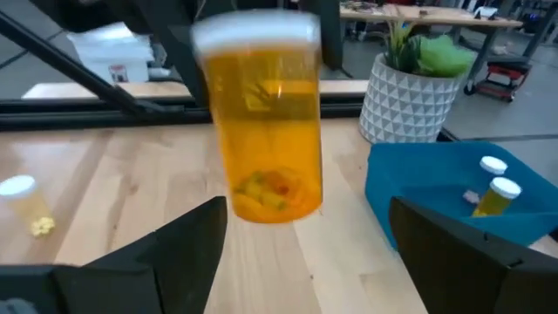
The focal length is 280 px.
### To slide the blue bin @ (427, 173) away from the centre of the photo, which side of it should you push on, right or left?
Left

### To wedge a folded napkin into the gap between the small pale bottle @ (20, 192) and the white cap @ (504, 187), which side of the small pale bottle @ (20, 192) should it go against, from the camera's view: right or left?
Right

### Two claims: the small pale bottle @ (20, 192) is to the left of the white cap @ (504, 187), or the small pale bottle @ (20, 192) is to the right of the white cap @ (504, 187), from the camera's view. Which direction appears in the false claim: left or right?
Right

